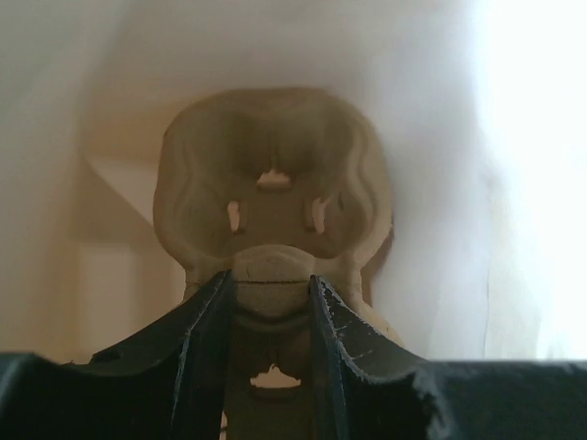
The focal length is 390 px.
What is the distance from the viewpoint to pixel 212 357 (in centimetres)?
10.9

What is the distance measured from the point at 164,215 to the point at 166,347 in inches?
2.45

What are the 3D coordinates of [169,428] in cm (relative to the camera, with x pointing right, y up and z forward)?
(-2.3, -3.9, 7.1)

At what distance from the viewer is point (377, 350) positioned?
0.263 ft

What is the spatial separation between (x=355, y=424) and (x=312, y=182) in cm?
11.3

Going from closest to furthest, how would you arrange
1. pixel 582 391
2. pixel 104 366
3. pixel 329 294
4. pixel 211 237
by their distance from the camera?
1. pixel 582 391
2. pixel 104 366
3. pixel 329 294
4. pixel 211 237

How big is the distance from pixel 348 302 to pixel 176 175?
0.075 meters

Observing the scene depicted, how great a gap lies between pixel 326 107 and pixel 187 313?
3.75 inches

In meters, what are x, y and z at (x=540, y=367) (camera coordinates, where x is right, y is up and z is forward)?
(0.022, -0.013, 0.034)

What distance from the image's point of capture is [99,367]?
6.7cm

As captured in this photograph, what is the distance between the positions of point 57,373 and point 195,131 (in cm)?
11.6

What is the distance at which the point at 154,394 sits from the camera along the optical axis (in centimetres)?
6.3

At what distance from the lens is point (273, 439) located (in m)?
0.120

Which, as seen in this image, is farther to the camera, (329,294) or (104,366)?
(329,294)

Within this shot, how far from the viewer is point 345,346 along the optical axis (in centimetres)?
8.3

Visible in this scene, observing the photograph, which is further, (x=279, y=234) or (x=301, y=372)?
(x=279, y=234)

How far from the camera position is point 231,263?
0.135 m

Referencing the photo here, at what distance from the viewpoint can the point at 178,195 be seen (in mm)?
136

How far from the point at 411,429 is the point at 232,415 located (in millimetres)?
92

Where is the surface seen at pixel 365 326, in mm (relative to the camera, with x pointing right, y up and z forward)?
(18, -27, 96)

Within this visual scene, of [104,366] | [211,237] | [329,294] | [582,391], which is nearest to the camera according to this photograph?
[582,391]

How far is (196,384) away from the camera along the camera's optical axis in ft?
0.296

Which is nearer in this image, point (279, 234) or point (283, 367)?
point (283, 367)
